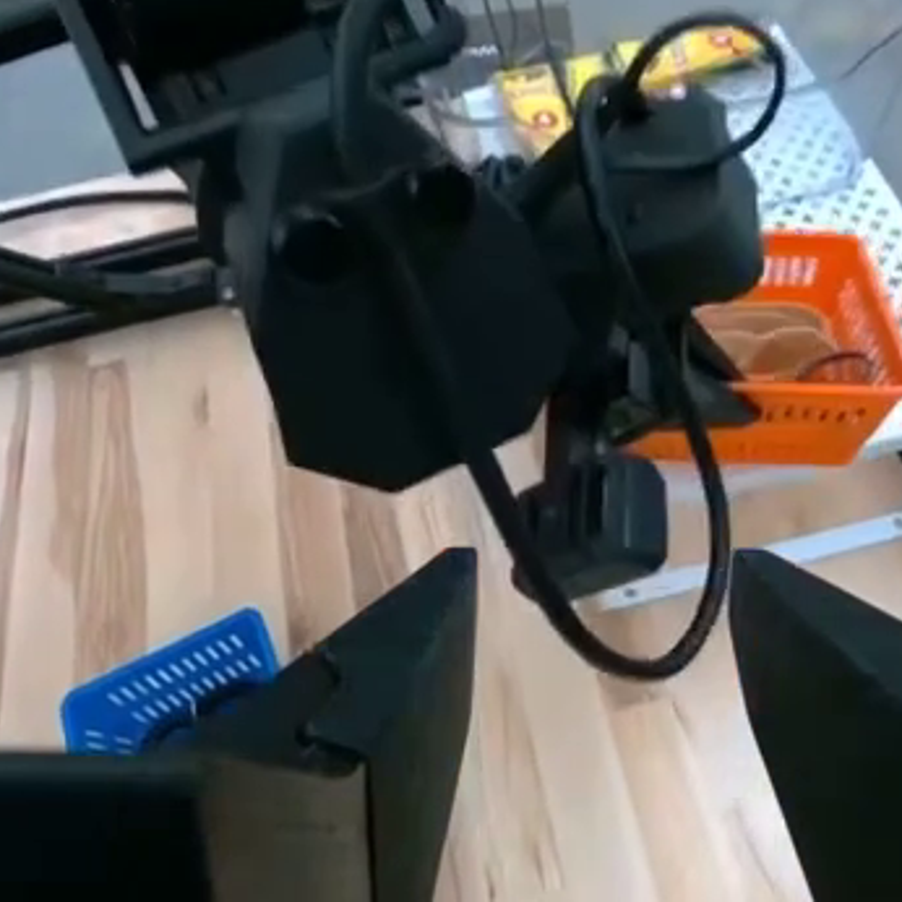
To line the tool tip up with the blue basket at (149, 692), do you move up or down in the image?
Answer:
Down
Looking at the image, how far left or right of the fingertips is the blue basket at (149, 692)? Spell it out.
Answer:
Left by twenty-two centimetres
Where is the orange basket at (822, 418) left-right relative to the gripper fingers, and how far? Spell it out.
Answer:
Right by eleven centimetres
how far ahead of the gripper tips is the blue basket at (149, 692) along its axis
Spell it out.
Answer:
Twenty-nine centimetres
